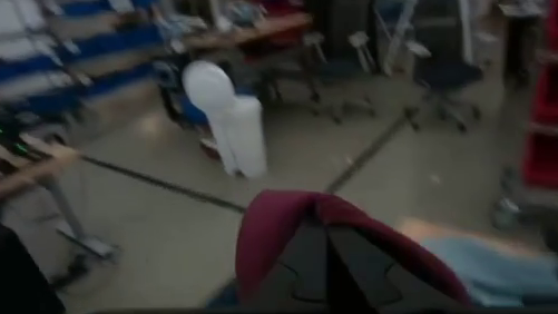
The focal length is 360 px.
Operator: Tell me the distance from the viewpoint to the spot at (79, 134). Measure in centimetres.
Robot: Close to 409 centimetres.
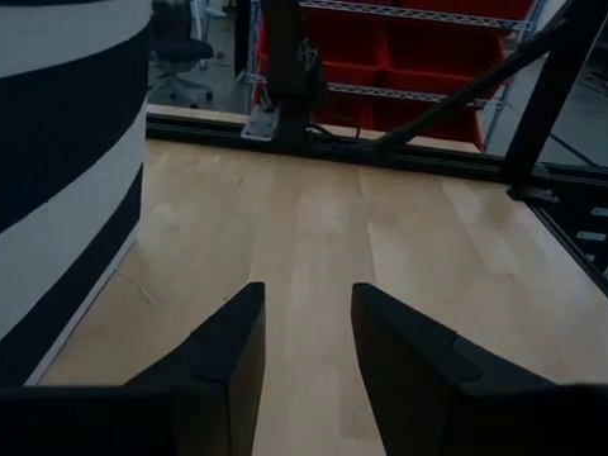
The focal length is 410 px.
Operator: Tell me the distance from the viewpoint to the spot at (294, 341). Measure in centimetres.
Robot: Close to 34 centimetres.
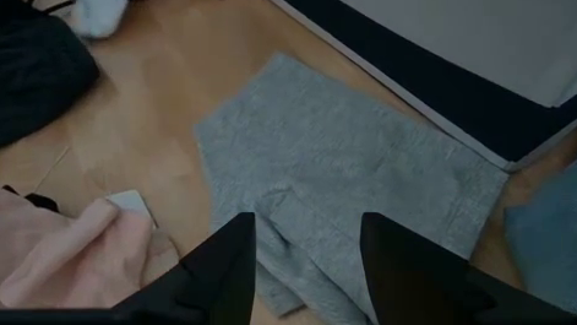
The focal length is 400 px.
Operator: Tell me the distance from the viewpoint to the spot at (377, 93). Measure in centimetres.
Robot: Close to 33 centimetres.
